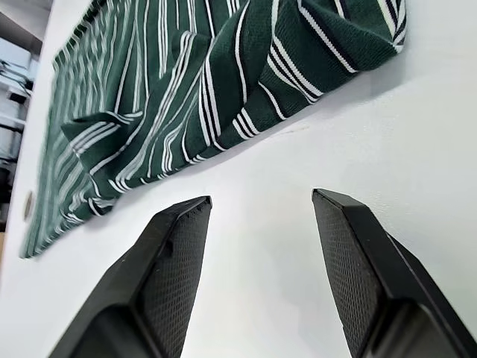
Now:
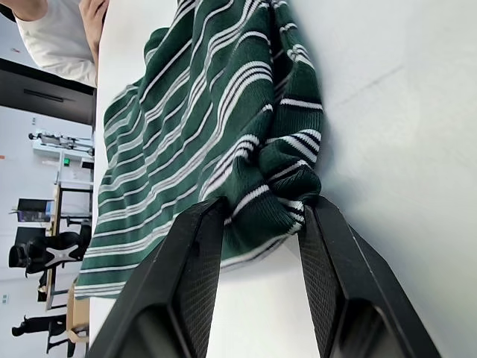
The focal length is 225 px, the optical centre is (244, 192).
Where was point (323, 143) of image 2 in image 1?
moved
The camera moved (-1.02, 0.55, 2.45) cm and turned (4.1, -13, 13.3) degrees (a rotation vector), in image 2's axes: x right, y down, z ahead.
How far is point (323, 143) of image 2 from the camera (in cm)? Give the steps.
Same point in image 1: it moved, so can't triangulate
Depth by eye ≈ 9.5 cm
